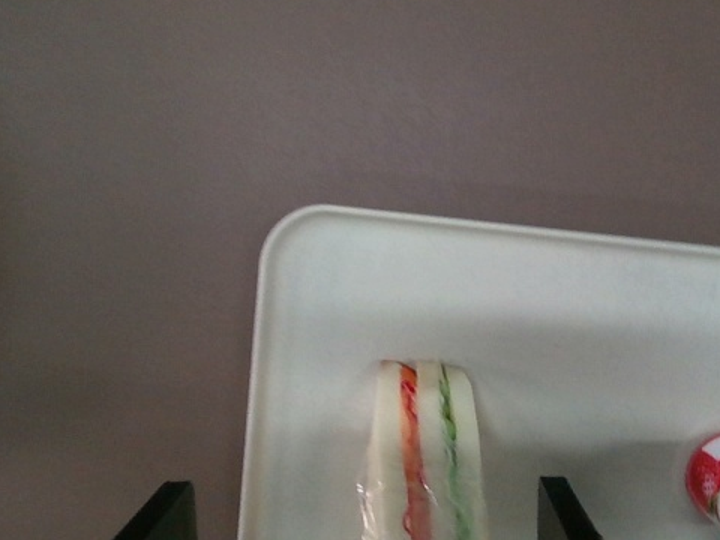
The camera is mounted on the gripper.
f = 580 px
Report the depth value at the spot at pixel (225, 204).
31.8 cm
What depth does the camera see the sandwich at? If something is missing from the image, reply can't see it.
25.7 cm
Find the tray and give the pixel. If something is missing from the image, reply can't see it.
(596, 296)
